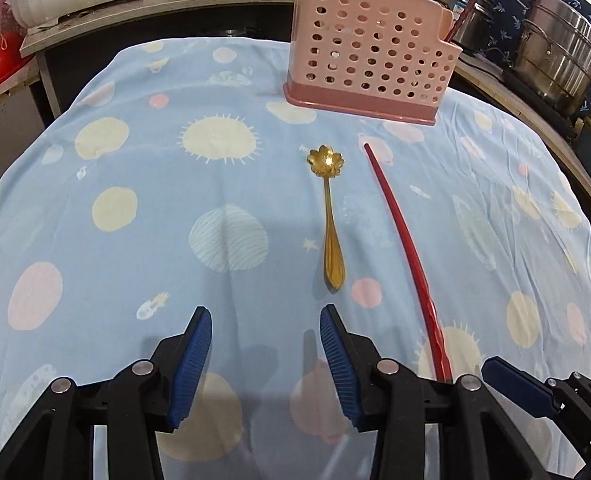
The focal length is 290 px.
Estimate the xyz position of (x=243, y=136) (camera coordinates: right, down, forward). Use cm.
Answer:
(-4.2, -8.7, 22.9)

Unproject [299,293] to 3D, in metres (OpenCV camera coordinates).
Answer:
(0.002, 0.029, 0.159)

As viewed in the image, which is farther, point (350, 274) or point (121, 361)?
point (350, 274)

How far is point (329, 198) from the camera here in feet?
0.673

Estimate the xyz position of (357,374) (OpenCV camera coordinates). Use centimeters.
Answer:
(1.9, 4.0, 8.0)

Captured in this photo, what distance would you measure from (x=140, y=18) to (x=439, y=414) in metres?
0.652

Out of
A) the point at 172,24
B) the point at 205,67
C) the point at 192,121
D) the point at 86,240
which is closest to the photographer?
the point at 86,240

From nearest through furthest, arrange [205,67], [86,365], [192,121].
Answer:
1. [86,365]
2. [192,121]
3. [205,67]

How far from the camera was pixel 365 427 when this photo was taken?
67 millimetres

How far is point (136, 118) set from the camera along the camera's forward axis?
0.724ft

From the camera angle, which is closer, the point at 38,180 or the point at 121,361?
the point at 121,361

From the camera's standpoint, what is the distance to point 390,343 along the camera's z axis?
0.150 meters

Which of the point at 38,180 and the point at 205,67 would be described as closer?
the point at 38,180

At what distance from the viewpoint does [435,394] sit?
0.239 ft

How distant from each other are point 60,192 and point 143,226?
8.5 cm

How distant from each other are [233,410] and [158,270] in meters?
0.086

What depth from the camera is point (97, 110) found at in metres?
0.219

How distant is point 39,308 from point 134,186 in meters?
0.106

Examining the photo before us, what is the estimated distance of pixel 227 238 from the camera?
0.559 feet

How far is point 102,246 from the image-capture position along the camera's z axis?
148mm

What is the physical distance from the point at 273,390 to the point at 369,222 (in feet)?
0.415

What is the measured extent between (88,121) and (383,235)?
27.9 cm

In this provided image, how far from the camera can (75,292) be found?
0.418ft
